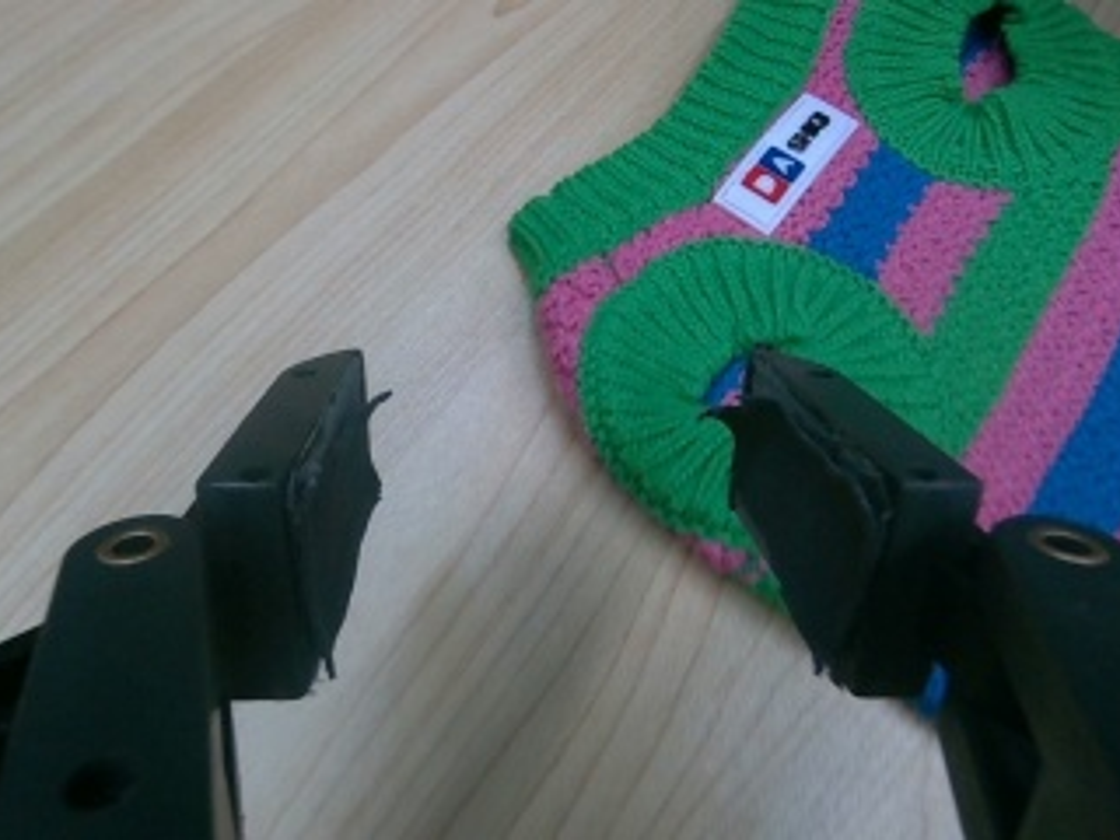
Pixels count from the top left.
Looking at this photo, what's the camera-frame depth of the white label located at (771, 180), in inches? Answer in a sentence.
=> The depth of the white label located at (771, 180) is 6 inches.
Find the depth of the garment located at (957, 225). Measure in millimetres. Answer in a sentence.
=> The garment located at (957, 225) is at a depth of 156 millimetres.
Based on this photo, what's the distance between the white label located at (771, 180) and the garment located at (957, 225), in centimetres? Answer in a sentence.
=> The straight-line distance between the white label located at (771, 180) and the garment located at (957, 225) is 4 centimetres.
